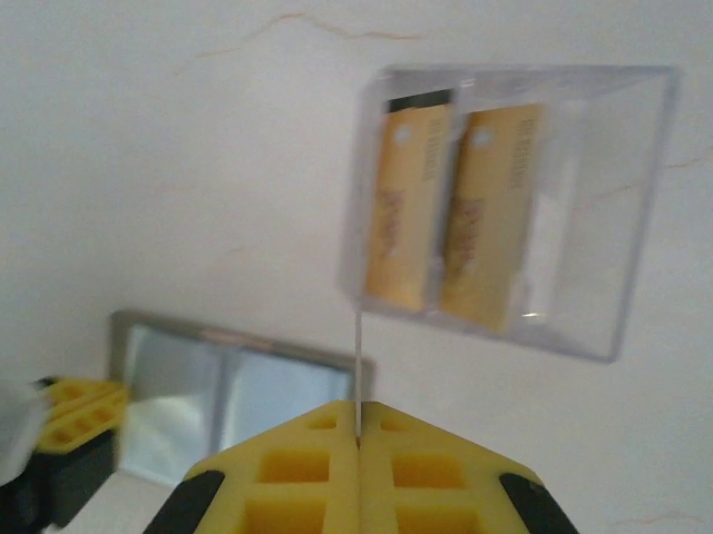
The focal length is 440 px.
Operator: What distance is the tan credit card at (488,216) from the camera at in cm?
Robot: 18.0
